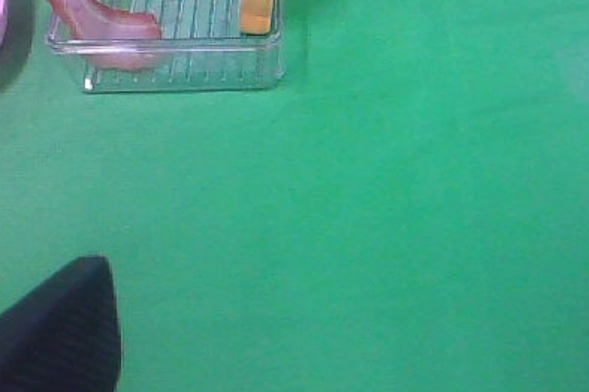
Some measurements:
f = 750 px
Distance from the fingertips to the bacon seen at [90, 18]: 371 mm.
